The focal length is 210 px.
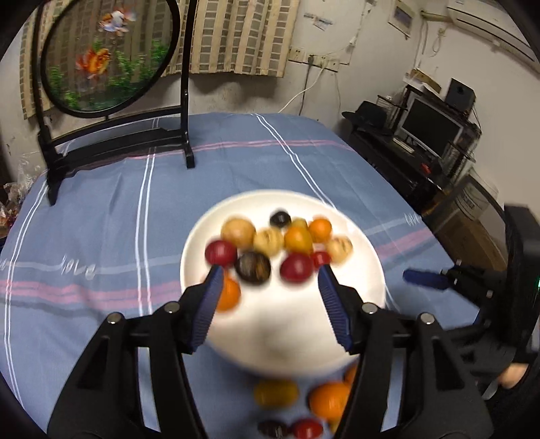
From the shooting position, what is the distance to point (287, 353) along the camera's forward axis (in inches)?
7.19

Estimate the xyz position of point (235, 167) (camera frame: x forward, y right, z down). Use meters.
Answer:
(0.399, -0.067, -0.093)

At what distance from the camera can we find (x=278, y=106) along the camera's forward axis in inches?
42.12

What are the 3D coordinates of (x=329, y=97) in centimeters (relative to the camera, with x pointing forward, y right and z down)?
(111.4, 37.7, -73.5)

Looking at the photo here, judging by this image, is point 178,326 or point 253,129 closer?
point 178,326

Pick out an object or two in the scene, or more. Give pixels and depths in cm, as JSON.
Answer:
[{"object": "black wooden stand", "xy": [118, 147], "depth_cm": 33.9}]

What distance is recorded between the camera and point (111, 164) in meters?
0.35

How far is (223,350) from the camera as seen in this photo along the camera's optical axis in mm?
155

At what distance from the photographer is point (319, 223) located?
282mm

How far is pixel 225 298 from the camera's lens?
0.617ft

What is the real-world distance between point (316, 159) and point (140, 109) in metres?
0.92

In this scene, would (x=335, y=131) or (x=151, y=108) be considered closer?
(x=151, y=108)

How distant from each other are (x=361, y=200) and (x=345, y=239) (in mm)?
152

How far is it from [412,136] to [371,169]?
41.82 inches

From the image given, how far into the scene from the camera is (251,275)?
0.715ft

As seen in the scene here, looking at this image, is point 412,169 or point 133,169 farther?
point 412,169

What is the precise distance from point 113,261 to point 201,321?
0.23m

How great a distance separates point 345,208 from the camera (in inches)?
14.17
